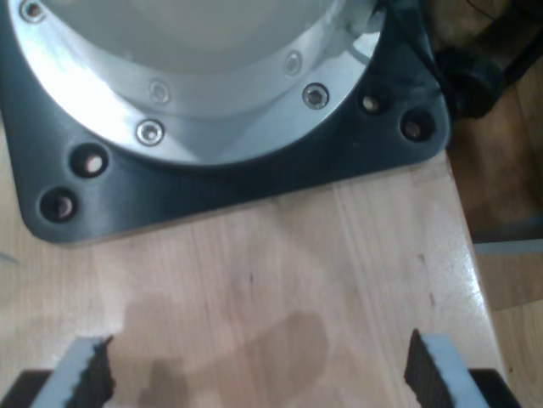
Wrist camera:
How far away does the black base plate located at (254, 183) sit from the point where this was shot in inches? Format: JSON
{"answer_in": 6.9}

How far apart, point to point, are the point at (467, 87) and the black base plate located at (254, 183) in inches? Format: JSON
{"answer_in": 3.2}

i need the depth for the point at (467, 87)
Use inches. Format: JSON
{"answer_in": 7.2}

